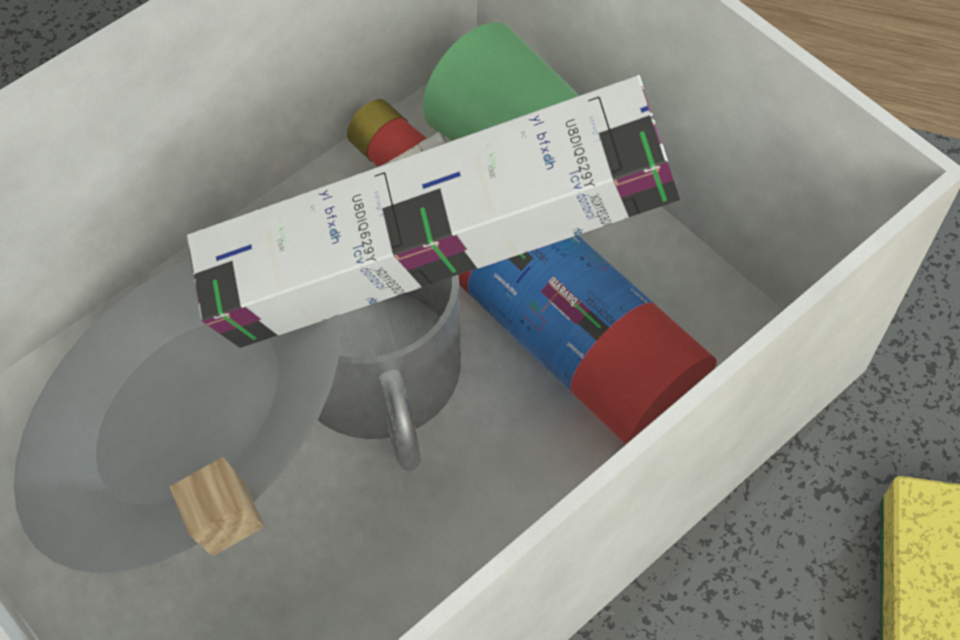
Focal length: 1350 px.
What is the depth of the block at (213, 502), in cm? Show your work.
Actual size ≈ 3.2 cm
Edge pixels: (197, 472), (236, 542)
Size in pixels = sqrt((236 - 197)^2 + (542 - 472)^2) = 80 px
Distance from the camera = focal length * actual size / size in pixels = 1350 * 3.2 / 80 = 54.0 cm
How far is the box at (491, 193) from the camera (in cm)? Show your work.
Actual size ≈ 20.1 cm
Edge pixels: (197, 292), (659, 137)
Size in pixels = sqrt((659 - 197)^2 + (292 - 137)^2) = 487 px
Distance from the camera = focal length * actual size / size in pixels = 1350 * 20.1 / 487 = 55.7 cm
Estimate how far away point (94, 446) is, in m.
0.620
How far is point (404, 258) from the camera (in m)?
0.551
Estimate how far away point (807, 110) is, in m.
0.595
